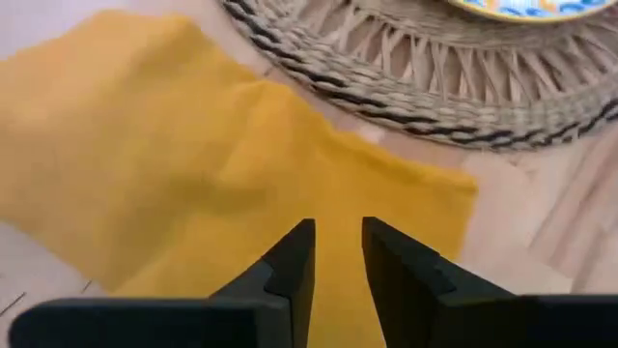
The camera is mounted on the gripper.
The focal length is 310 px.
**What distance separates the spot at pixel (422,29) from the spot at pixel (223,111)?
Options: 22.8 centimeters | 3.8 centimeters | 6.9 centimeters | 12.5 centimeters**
12.5 centimeters

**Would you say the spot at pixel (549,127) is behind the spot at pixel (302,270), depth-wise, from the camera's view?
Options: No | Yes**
Yes

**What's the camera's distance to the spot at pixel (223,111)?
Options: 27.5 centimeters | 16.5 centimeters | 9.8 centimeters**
16.5 centimeters

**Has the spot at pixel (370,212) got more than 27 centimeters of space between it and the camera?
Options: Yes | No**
No

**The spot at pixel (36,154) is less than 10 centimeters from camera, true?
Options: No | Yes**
No

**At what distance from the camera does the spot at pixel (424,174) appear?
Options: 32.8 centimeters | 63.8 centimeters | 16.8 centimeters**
16.8 centimeters

